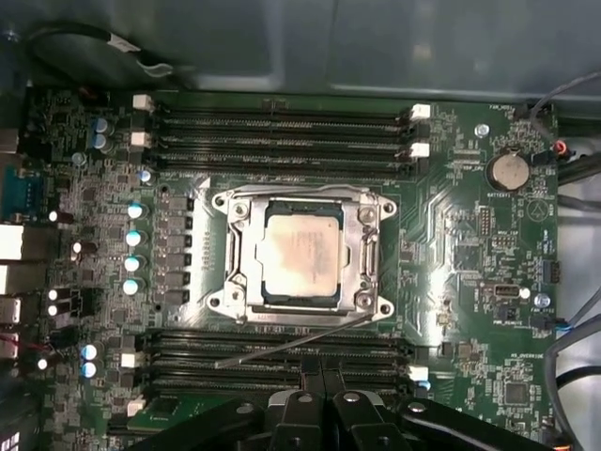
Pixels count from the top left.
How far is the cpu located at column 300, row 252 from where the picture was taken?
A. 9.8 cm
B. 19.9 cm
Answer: B
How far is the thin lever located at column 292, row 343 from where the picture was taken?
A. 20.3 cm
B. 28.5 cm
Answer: A
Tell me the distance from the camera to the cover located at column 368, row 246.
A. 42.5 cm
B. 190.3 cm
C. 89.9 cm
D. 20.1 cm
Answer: D
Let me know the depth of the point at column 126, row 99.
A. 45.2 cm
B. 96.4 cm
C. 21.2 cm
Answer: C
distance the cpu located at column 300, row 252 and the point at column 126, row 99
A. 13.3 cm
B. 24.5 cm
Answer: A
